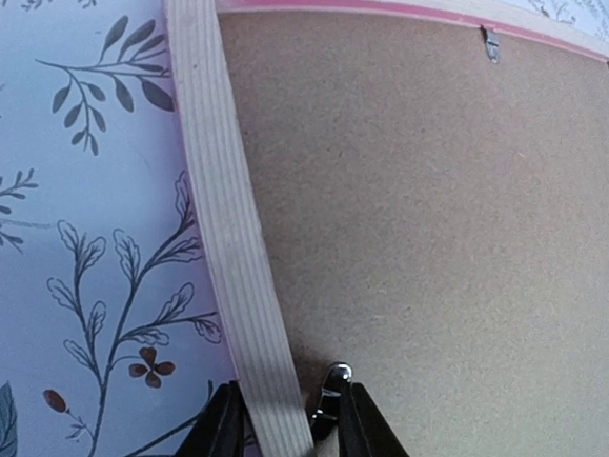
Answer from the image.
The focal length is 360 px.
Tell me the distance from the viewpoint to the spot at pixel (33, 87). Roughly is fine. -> Approximately 3 inches
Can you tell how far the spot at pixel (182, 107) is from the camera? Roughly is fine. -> Approximately 3 inches
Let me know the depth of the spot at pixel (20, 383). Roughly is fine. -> Approximately 3 inches
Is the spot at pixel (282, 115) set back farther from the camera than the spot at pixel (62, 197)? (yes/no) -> Yes
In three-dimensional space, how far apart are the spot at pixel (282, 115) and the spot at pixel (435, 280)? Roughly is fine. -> Approximately 3 inches
